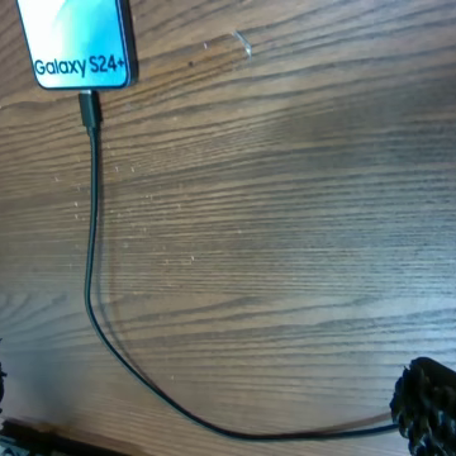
**Along the hand's up/down axis, how far is the phone from the gripper's pointing line, in cm?**
up by 7.6 centimetres

**Is the phone on the gripper's right or left side?**
left

**How far in the gripper's pointing direction does the phone lie beyond the fingertips, in cm?**
18.3 centimetres

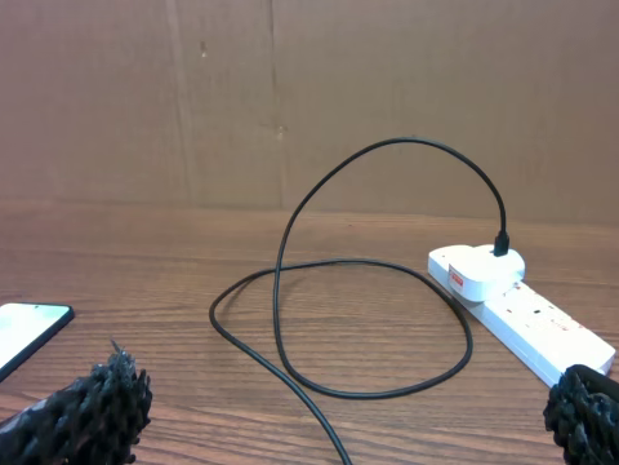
**Is the phone on the gripper's right or left side?**
left

**How far in the gripper's pointing direction does the phone lie beyond the fingertips, in cm?**
22.1 centimetres

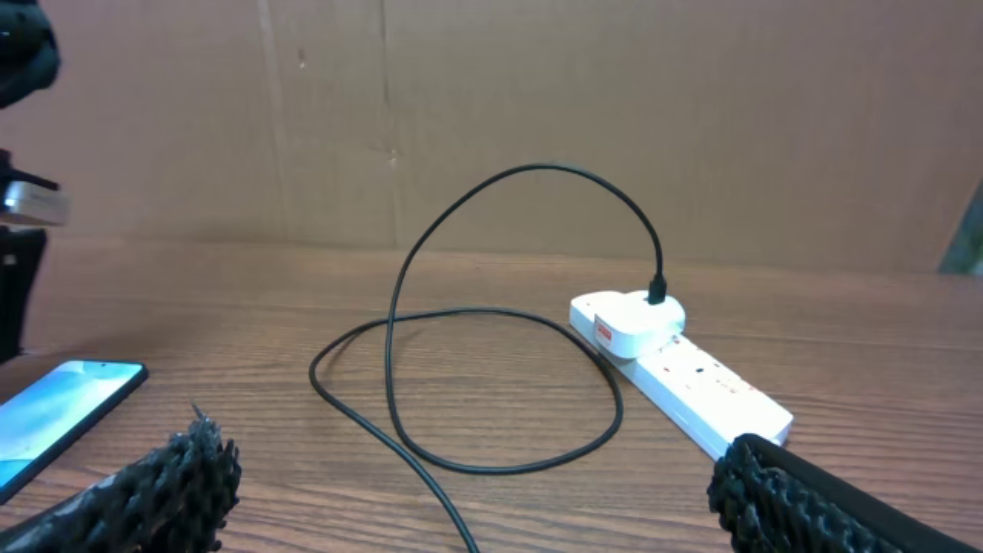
**Is the phone on the gripper's right or left side?**
left

**How far in the gripper's pointing direction does the phone lie beyond the fingertips, in cm?**
21.0 centimetres

